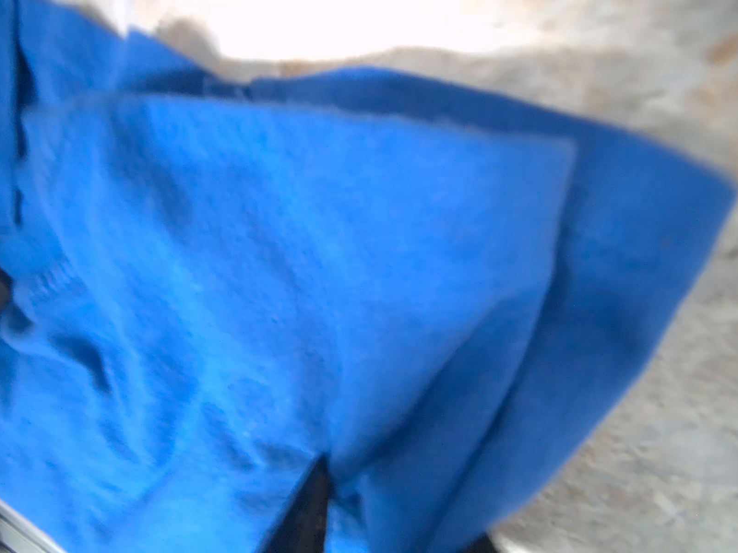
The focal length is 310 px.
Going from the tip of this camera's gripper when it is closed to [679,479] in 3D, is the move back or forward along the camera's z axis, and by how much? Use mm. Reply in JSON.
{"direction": "back", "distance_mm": 20}

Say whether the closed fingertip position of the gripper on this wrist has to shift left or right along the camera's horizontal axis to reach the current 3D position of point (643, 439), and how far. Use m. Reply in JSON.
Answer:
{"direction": "right", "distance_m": 0.067}

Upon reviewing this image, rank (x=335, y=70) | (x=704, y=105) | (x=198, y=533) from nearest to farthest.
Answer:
1. (x=704, y=105)
2. (x=335, y=70)
3. (x=198, y=533)

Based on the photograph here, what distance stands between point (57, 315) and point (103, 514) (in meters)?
0.083

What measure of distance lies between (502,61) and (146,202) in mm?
93

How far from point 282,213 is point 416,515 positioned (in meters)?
0.078

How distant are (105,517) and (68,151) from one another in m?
0.137

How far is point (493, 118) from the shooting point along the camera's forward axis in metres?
0.071

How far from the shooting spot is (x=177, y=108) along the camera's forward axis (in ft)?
0.271

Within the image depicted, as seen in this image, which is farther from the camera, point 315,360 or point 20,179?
point 20,179

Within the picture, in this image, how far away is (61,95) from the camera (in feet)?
0.340

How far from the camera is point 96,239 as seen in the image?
9.0cm

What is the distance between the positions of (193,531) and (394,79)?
0.153m

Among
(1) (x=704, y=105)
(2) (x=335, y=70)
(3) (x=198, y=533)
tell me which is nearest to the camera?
(1) (x=704, y=105)

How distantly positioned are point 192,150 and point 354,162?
4.3 cm

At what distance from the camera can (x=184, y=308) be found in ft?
0.292

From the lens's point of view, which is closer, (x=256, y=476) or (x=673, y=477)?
(x=673, y=477)

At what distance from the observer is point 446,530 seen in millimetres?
64

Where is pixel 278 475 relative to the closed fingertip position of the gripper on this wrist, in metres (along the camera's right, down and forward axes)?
(-0.029, 0.004, 0.006)

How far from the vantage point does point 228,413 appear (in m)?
0.096

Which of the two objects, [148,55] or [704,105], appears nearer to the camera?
[704,105]

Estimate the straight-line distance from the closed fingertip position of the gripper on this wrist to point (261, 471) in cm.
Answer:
3.6

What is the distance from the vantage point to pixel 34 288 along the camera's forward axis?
0.117 meters

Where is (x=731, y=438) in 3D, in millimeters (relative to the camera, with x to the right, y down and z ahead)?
(82, 34, 66)

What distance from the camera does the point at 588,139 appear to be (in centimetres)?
6.7

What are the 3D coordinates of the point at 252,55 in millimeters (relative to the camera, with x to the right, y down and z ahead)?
(-31, -55, 87)

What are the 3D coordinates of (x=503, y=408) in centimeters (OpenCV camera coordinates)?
(3.4, 3.2, 7.6)
